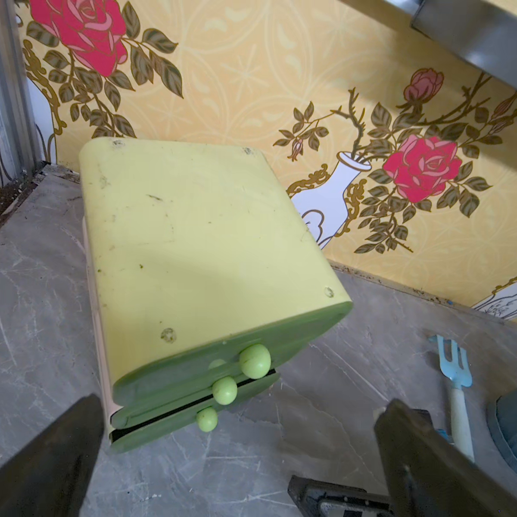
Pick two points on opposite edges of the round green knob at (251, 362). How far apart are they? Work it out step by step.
True span ≈ 2.3 cm
Opposite edges: (240, 365), (270, 358)
Apparent span = √((270 - 240)² + (365 - 358)²) = 31 px
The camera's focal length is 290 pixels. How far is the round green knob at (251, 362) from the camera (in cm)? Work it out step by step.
Depth = focal length · true span / apparent span = 290 · 2.3 / 31 = 21.5 cm
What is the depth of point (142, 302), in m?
0.18
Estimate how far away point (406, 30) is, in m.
0.36
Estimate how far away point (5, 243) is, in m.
0.41
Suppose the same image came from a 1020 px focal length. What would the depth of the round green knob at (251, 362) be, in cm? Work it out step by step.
Depth = focal length · true span / apparent span = 1020 · 2.3 / 31 = 75.7 cm
